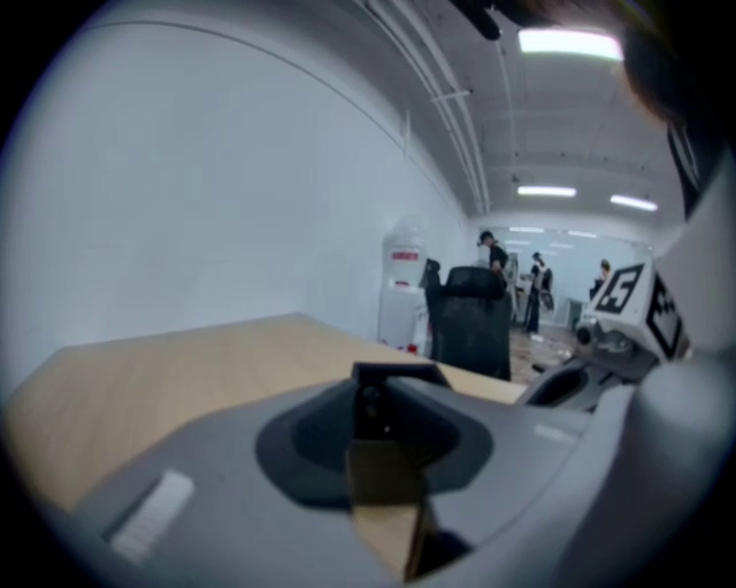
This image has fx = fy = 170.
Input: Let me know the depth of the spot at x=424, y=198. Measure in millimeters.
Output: 1745 mm.
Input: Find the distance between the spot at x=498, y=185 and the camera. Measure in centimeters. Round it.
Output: 333 cm.
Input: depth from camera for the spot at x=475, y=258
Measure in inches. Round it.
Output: 155 in.
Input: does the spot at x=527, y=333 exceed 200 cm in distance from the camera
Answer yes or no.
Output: Yes.
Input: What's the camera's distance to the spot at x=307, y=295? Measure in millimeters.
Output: 812 mm.
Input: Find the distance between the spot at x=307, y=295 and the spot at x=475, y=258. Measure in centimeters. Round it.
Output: 439 cm.
